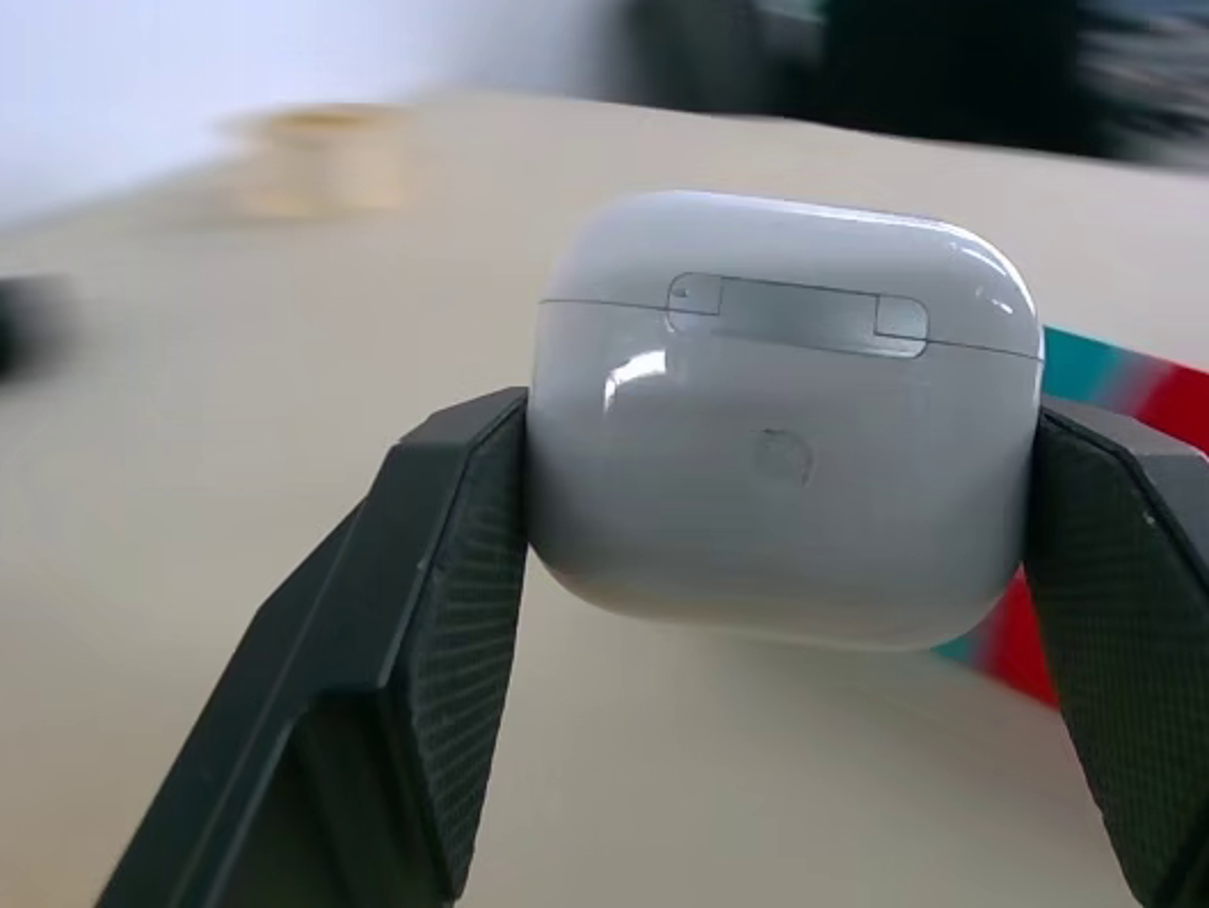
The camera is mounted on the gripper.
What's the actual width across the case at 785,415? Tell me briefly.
51 mm, roughly.
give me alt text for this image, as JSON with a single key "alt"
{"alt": "Glossy white earbud case held between two black gripper jaws over a pale tabletop"}
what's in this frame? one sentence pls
A black two-jaw gripper holds a glossy white earbud case above a pale surface, with blurry objects in the background.
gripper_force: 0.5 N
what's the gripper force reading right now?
0.5 N
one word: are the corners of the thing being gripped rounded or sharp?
Rounded
